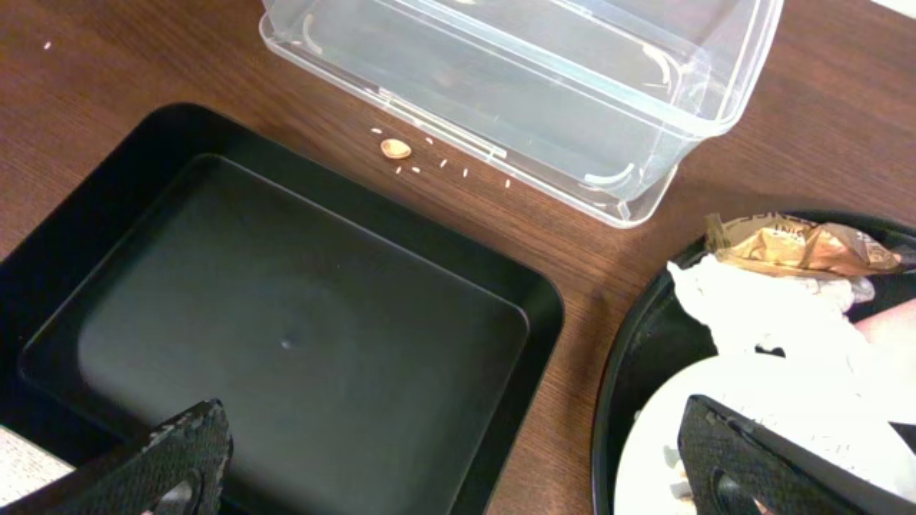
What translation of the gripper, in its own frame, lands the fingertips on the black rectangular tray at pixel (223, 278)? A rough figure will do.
Left: 14 cm, down: 6 cm and forward: 18 cm
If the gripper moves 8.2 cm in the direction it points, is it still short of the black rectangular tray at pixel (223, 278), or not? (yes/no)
Yes
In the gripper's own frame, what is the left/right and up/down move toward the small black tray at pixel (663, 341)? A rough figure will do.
Right: 13 cm and down: 10 cm
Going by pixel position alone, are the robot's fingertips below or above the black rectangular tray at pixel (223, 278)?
Below
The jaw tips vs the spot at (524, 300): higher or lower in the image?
Lower
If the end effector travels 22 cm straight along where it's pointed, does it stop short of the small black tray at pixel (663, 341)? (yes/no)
No
